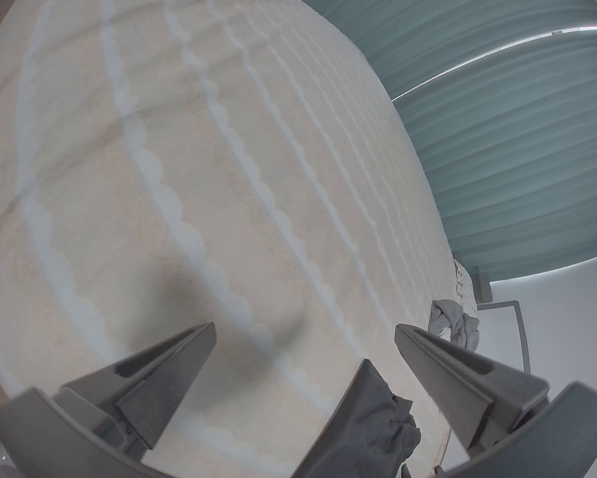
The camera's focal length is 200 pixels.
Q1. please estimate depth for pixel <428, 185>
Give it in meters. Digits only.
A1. 0.976

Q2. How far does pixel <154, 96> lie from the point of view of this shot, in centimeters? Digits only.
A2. 10.8

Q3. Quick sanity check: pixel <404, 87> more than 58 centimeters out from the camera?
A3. Yes

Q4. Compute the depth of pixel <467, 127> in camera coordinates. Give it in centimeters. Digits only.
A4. 92.5

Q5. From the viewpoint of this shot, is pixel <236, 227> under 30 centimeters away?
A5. Yes

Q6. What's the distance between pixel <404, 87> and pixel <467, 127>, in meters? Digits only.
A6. 0.524

